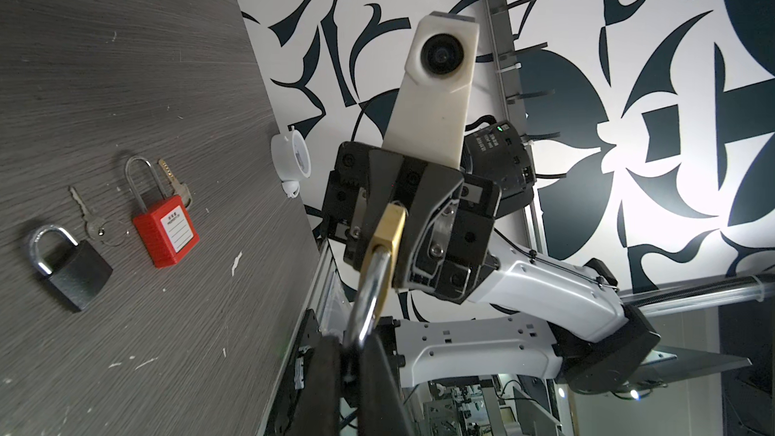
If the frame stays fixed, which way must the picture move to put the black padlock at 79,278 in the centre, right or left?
right
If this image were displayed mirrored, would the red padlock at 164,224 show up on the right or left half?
right
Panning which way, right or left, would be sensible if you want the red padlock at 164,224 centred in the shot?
left
